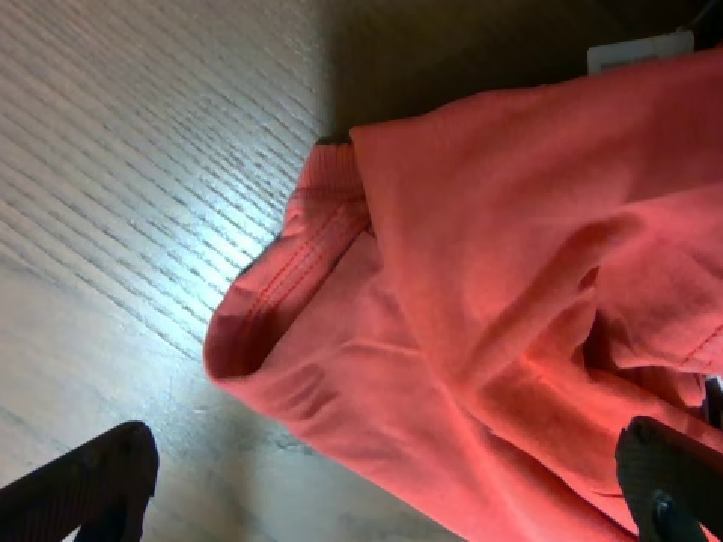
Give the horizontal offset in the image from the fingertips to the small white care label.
Around 7.2 centimetres right.
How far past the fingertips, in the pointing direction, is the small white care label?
About 8.9 centimetres.
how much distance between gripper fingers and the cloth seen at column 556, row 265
Something like 7.0 centimetres.
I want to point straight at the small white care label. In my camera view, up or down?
Should be up.
